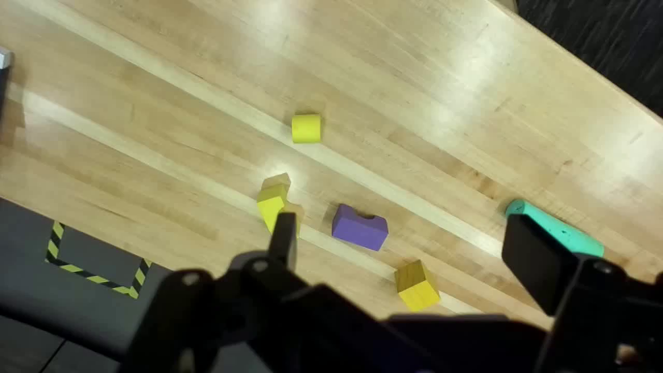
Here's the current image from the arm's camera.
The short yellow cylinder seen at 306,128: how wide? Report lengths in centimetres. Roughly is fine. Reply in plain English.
The span of the short yellow cylinder seen at 306,128 from edge to edge is 4 cm.

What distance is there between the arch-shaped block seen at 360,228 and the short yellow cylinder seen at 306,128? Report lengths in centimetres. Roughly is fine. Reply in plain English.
A string stretched from the arch-shaped block seen at 360,228 to the short yellow cylinder seen at 306,128 would measure 17 cm.

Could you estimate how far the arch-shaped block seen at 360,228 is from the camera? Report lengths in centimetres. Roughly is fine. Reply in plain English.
The depth of the arch-shaped block seen at 360,228 is 55 cm.

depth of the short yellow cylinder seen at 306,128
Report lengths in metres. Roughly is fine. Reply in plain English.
The short yellow cylinder seen at 306,128 is at a depth of 0.48 m.

